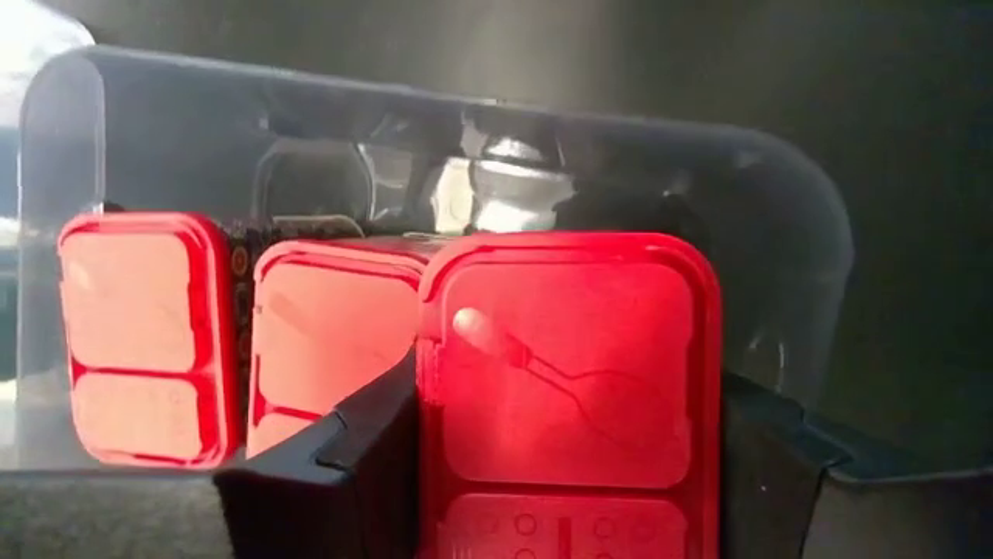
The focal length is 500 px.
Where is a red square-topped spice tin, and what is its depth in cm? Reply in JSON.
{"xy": [568, 365], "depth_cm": 7.6}
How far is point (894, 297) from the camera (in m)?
0.165
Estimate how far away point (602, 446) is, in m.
0.076
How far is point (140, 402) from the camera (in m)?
0.117
